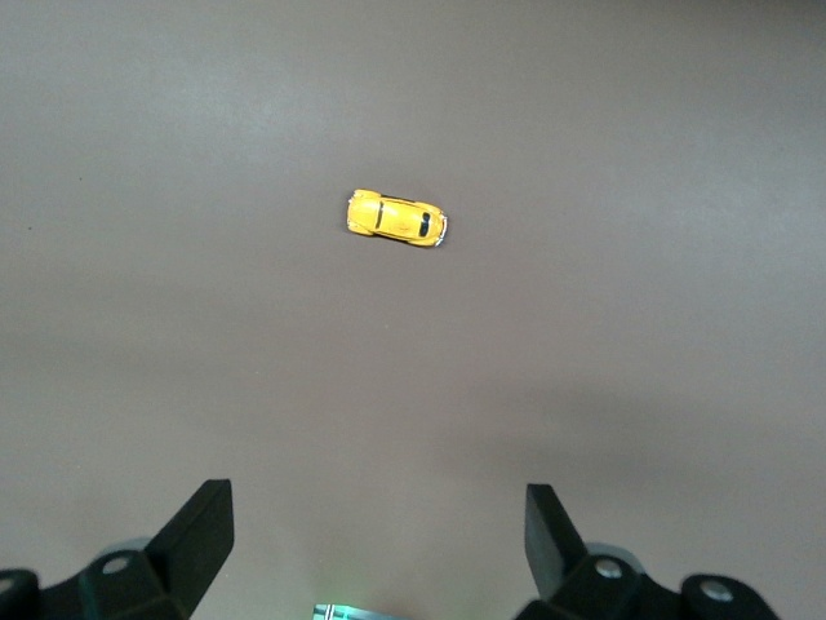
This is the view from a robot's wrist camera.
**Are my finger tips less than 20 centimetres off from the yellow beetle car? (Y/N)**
N

